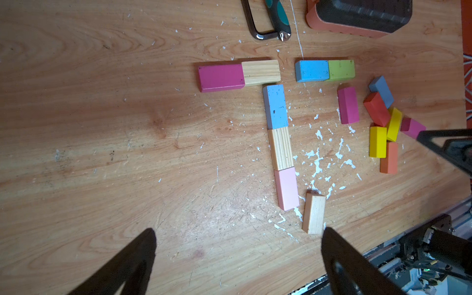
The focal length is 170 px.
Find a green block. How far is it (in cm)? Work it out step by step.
Pixel: (341, 69)
Opposite edges: (341, 59), (341, 79)
Apparent size = 79 - 59 = 20 px
Real size: about 3.3 cm
Distance from the camera = focal length * real size / apparent size = 170 * 3.3 / 20 = 28.1 cm
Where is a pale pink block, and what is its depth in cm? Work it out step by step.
Pixel: (287, 188)
Opposite edges: (284, 169), (289, 209)
Apparent size = sqrt((289 - 284)^2 + (209 - 169)^2) = 40 px
Real size: about 6.0 cm
Distance from the camera = focal length * real size / apparent size = 170 * 6.0 / 40 = 25.5 cm
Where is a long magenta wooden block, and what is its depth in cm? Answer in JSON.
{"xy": [221, 78], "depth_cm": 21.9}
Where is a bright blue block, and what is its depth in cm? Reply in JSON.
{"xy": [312, 70], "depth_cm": 27.0}
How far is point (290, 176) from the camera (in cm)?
25.6
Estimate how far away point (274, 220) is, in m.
0.265
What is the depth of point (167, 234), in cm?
21.3
